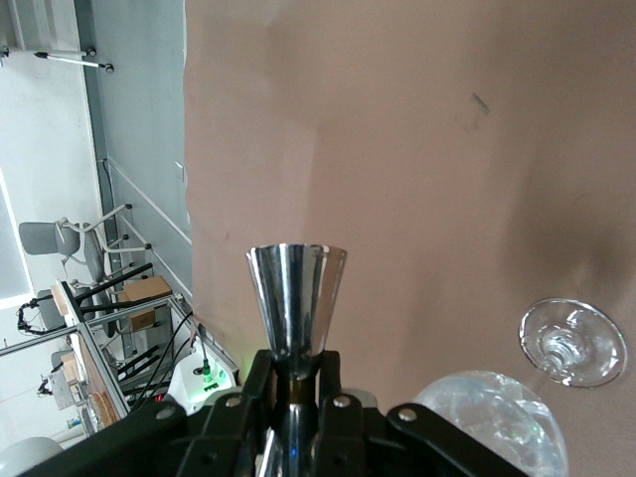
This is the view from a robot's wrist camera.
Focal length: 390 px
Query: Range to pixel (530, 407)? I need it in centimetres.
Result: 19.5 centimetres
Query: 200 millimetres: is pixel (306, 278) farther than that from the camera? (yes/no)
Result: no
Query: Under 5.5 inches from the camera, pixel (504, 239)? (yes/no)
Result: no
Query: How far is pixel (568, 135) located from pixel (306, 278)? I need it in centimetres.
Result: 22.0 centimetres
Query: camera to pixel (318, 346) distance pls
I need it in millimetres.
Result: 145 millimetres
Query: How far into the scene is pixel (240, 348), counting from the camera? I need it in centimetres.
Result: 71.6 centimetres
